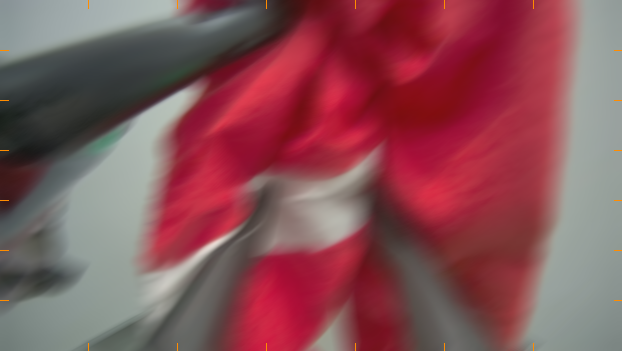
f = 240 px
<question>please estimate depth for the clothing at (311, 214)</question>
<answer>Approximately 0.097m.</answer>
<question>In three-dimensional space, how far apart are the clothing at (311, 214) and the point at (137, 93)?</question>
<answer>About 0.071m, straight-line.</answer>
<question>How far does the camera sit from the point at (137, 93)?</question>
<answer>Close to 0.068m.</answer>
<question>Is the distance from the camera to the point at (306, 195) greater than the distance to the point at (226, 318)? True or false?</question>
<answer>True.</answer>
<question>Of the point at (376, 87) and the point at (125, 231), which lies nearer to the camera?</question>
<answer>That's the point at (376, 87).</answer>
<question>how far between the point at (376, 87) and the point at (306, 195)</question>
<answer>Approximately 0.048m.</answer>
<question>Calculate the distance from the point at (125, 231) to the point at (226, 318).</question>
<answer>That's roughly 0.566m.</answer>
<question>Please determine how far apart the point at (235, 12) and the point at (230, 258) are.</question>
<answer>Best guess: 0.077m.</answer>
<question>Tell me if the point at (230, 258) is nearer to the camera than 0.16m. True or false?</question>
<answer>True.</answer>
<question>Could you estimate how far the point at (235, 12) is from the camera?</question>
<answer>It's roughly 0.074m from the lens.</answer>
